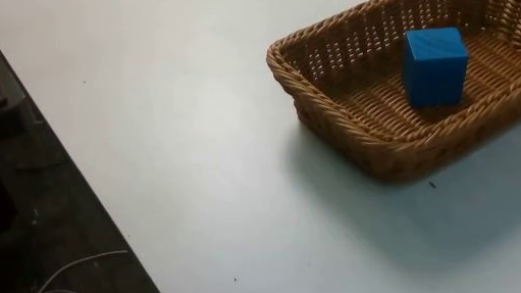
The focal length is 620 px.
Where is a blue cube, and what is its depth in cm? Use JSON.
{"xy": [436, 56], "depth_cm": 56.6}
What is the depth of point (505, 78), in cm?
63.3
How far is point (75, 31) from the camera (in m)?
0.73
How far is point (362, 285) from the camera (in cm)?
47.3
